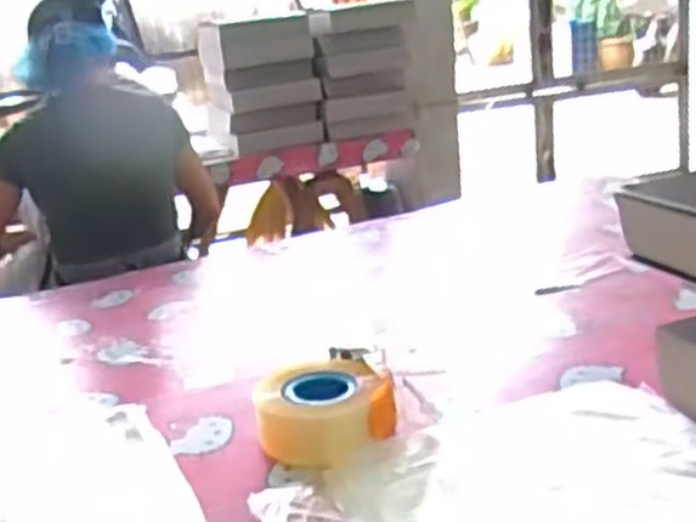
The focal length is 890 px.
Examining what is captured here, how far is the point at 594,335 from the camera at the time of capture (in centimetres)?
106.2

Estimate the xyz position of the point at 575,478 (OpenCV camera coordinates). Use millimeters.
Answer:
(188, 181, 758)

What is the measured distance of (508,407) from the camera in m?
0.89

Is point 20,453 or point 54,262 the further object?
point 54,262

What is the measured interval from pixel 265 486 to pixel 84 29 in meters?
1.34

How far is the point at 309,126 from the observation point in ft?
8.11

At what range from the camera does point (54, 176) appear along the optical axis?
71.08 inches

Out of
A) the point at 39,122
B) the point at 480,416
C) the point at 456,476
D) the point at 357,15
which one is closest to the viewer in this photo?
the point at 456,476

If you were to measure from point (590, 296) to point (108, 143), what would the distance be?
1079mm

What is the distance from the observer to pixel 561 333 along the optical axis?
1.09 m

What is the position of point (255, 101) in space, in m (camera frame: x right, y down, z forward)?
(-0.251, -0.434, 2.419)

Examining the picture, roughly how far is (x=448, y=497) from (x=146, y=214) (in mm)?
1287

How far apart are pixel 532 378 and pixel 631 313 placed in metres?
0.21

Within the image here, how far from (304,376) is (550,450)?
23.5 centimetres

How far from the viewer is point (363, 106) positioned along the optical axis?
8.208 ft

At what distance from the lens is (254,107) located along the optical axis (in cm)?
243.0

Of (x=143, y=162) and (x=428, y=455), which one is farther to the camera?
(x=143, y=162)

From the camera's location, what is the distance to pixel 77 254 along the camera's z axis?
185.3 centimetres

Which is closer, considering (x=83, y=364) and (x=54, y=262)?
(x=83, y=364)

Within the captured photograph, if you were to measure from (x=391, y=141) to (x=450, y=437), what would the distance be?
1709 millimetres

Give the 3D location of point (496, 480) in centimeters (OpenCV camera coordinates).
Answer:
(12.3, 18.2, 75.4)

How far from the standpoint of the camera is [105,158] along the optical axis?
183.0 cm

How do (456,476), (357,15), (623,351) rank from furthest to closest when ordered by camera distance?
1. (357,15)
2. (623,351)
3. (456,476)
